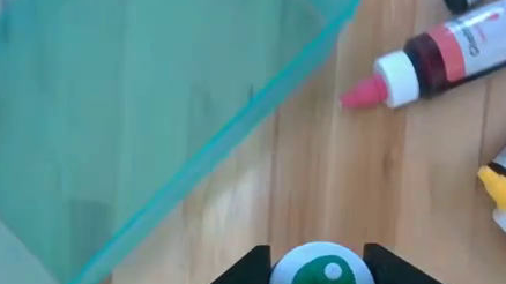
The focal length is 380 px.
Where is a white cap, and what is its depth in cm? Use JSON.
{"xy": [393, 66], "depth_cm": 19.3}
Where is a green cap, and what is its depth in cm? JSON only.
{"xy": [324, 282], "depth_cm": 8.1}
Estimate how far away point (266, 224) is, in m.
0.231
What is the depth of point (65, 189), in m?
0.237
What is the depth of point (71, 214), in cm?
23.7
